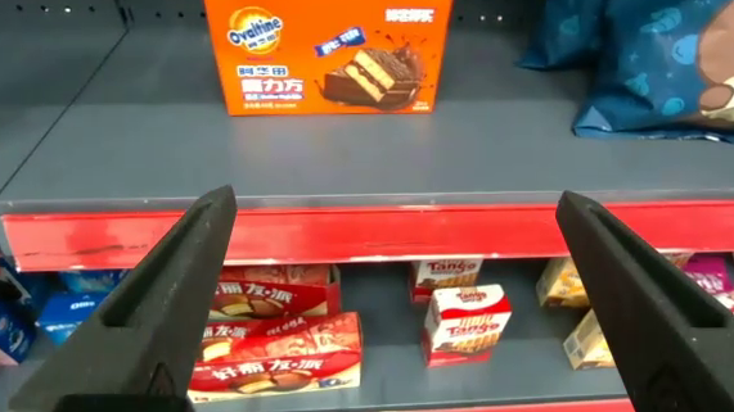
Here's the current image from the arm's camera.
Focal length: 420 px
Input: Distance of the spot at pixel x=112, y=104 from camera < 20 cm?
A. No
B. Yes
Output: A. No
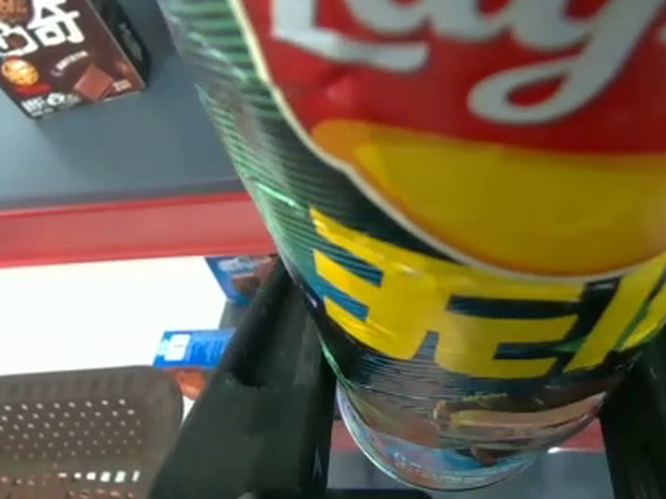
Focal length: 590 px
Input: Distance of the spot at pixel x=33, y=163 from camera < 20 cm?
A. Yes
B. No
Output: B. No
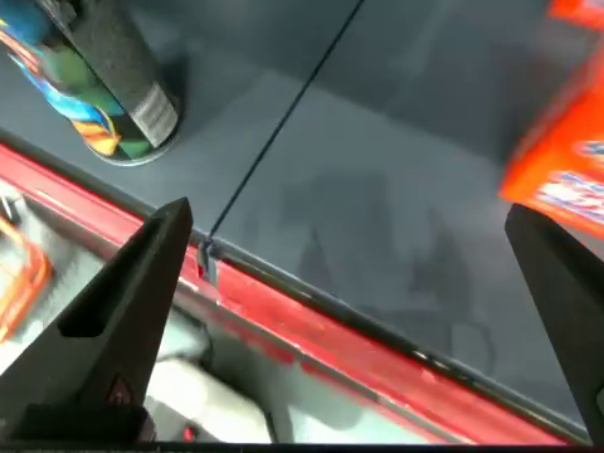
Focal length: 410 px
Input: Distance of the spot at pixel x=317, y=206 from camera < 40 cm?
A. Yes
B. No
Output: A. Yes
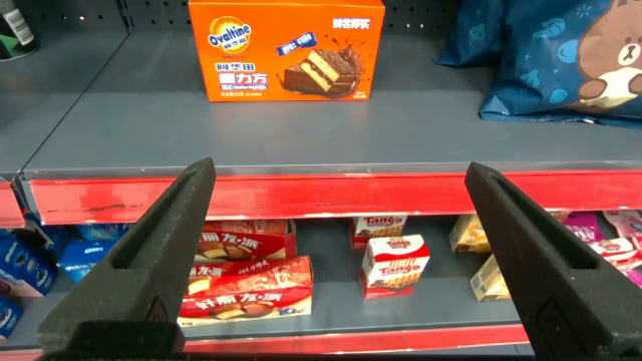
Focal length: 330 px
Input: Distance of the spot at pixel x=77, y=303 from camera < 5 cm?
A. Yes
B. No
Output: B. No
